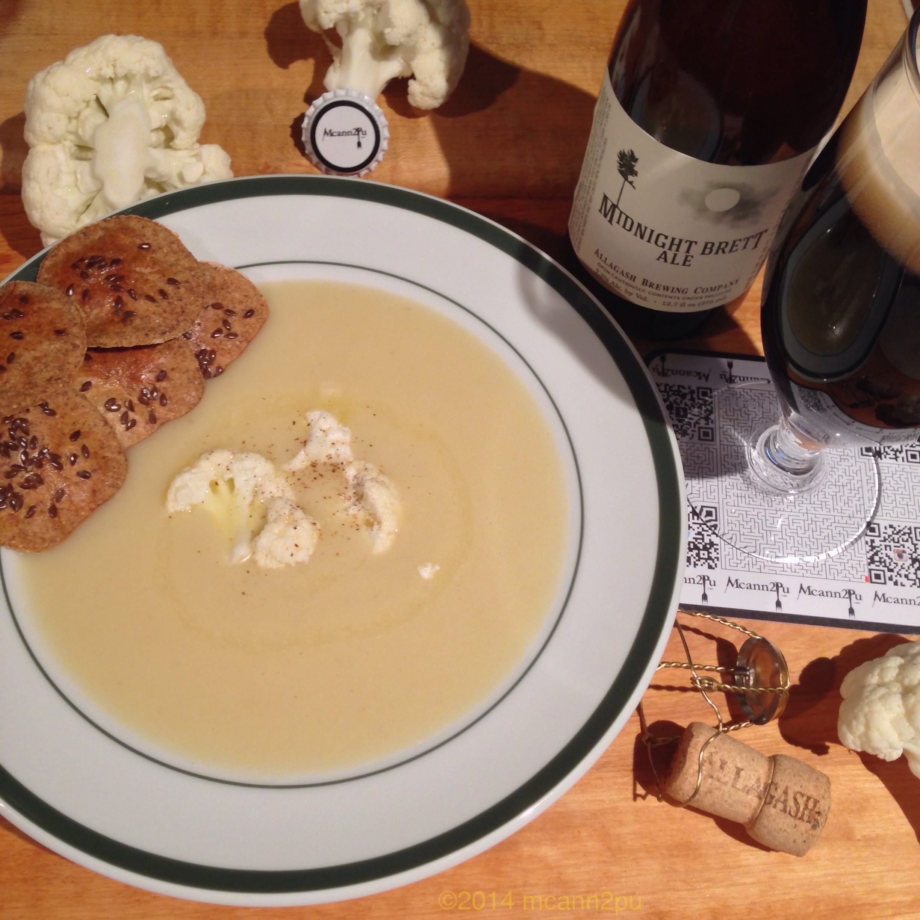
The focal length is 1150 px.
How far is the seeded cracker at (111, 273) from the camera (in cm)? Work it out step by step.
Opposite edges: (36, 280), (203, 280)
Physical size ≈ 5.6 cm
Size in pixels = 203 − 36 = 167 px
Depth = focal length × physical size ÷ size in pixels = 1150 × 5.6 ÷ 167 = 38.6 cm
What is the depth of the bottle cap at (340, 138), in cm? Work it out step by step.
Opposite edges: (302, 133), (388, 133)
Physical size ≈ 3.4 cm
Size in pixels = 388 − 302 = 86 px
Depth = focal length × physical size ÷ size in pixels = 1150 × 3.4 ÷ 86 = 45.5 cm
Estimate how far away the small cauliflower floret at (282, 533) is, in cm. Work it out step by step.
Opposite edges: (280, 497), (280, 567)
Physical size ≈ 2.3 cm
Size in pixels = 567 − 497 = 70 px
Depth = focal length × physical size ÷ size in pixels = 1150 × 2.3 ÷ 70 = 37.8 cm
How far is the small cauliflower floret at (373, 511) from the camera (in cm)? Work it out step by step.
Opposite edges: (346, 467), (392, 541)
Physical size ≈ 2.9 cm
Size in pixels = √((392 − 346)² + (541 − 467)²) = 87 px
Depth = focal length × physical size ÷ size in pixels = 1150 × 2.9 ÷ 87 = 38.3 cm
